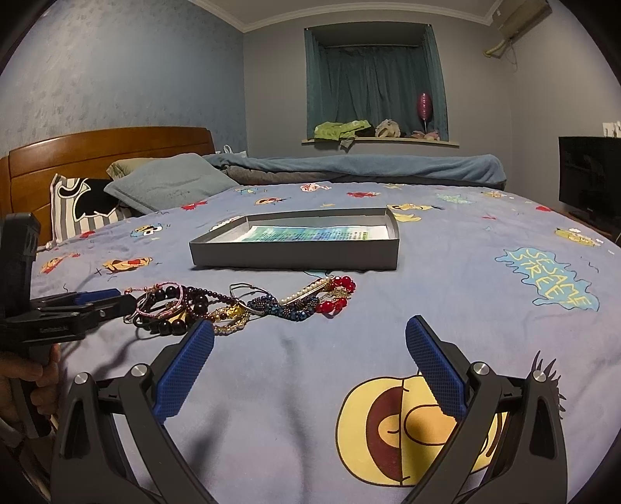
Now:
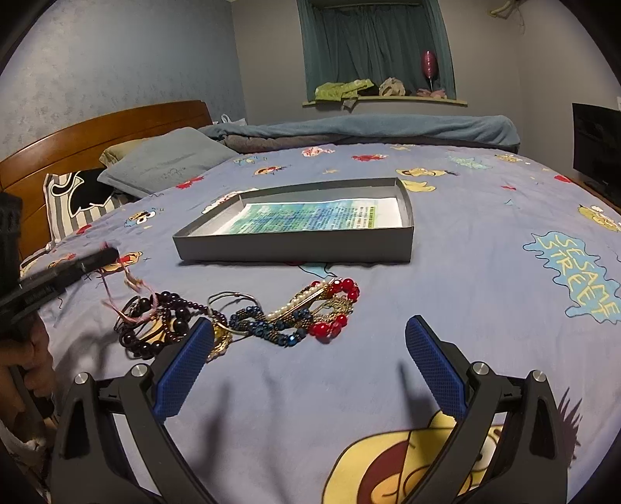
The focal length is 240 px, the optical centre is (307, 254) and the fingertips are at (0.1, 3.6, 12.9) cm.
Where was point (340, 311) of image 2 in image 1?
[341, 297]
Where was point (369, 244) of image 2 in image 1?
[363, 255]
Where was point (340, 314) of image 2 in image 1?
[341, 299]
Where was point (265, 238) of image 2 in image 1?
[276, 246]
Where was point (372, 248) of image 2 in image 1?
[365, 259]
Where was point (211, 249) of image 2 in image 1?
[225, 255]
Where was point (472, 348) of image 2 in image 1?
[447, 326]
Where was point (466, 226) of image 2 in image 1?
[445, 246]
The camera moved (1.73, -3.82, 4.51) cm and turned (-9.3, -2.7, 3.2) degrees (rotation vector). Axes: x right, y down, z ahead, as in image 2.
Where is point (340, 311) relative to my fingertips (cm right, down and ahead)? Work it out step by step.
Match in image 1: (341, 297)
Lens distortion: small
Without the rotation = (341, 297) rotated by (9.3, 2.7, -3.2) degrees = (353, 256)
Disparity in y = 256 - 311 = -55 px
Pixels from centre = 256 - 254 = 2 px
Depth = (focal length · move down - pixels from centre · move ahead) / disparity = (240 · (-3.82) - 2 · 4.51) / (-55) = (-916.8 - 9.02) / (-55) = -925.82 / (-55) = 16.8 cm
Right of the camera = (x - centre x) · depth / focal length = (340 - 307) · 16.8 / 240 = 2.3 cm
Down from the camera = (y - centre y) · depth / focal length = (311 - 254) · 16.8 / 240 = 4.0 cm
Offset = (right, down, depth) - fingertips = (2.3, 4.0, 16.8) - (0.1, 3.6, 12.9) = (2.2, 0.4, 3.9) cm
Between the fingers? no
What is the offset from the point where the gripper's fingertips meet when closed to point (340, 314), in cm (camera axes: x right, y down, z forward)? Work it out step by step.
Match in image 1: (341, 299)
Lens distortion: small
Without the rotation = (341, 299) rotated by (9.3, 2.7, -3.2) degrees = (353, 257)
Disparity in y = 257 - 314 = -57 px
Pixels from centre = 257 - 254 = 3 px
Depth = (focal length · move down - pixels from centre · move ahead) / disparity = (240 · (-3.82) - 3 · 4.51) / (-57) = (-916.8 - 13.53) / (-57) = -930.33 / (-57) = 16.3 cm
Right of the camera ≈ 2.4 cm
Down from the camera ≈ 4.2 cm
Offset = (right, down, depth) - fingertips = (2.4, 4.2, 16.3) - (0.1, 3.6, 12.9) = (2.3, 0.6, 3.4) cm
Between the fingers? no
